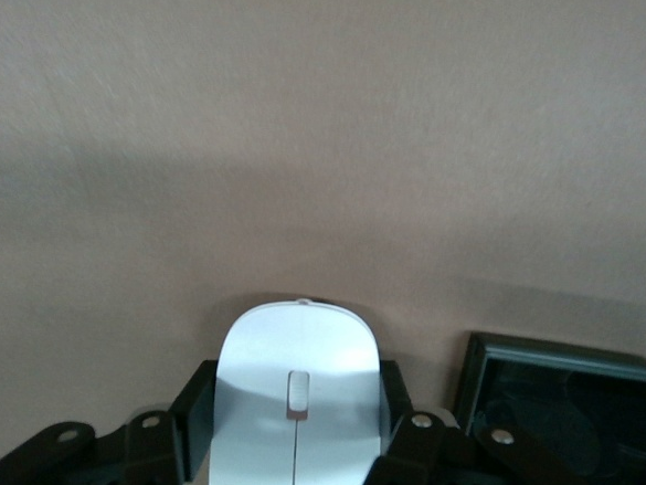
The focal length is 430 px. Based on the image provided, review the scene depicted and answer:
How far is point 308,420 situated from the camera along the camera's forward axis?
0.143m

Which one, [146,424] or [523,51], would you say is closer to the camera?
[146,424]

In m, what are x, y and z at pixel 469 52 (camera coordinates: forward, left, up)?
(0.142, -0.049, 0.064)

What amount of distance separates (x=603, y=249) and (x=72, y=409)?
20.6 centimetres

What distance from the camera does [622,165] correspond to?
14.7 centimetres

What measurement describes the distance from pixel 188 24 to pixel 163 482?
134mm

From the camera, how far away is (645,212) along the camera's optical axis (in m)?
0.149

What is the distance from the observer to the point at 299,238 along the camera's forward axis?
0.152 meters

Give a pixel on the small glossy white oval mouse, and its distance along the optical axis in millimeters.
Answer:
(296, 406), 143 millimeters

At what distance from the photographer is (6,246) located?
0.506ft

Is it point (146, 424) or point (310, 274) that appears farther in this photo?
point (310, 274)

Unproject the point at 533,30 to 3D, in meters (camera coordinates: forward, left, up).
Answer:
(0.141, -0.070, 0.071)

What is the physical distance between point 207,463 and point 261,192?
107mm

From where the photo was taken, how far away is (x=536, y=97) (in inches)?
5.66

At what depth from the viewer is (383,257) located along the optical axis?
0.501 ft

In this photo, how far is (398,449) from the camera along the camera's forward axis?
10.2 cm

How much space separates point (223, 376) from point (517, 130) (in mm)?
130
